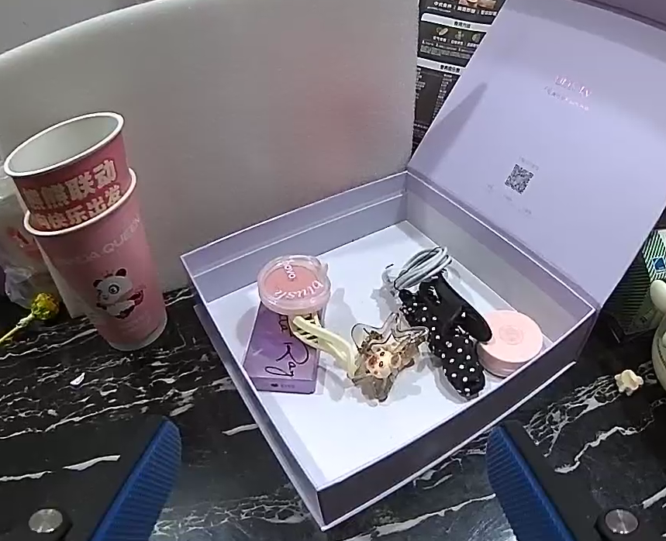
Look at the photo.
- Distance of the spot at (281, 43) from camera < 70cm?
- Yes
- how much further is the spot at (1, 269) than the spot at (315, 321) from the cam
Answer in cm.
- 6.7cm
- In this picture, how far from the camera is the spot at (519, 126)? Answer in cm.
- 35.6cm
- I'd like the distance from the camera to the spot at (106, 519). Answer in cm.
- 7.1cm
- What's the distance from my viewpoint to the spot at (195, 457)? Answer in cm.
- 29.0cm
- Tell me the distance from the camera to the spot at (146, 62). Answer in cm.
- 29.6cm
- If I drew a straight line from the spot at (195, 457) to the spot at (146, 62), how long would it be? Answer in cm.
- 27.6cm
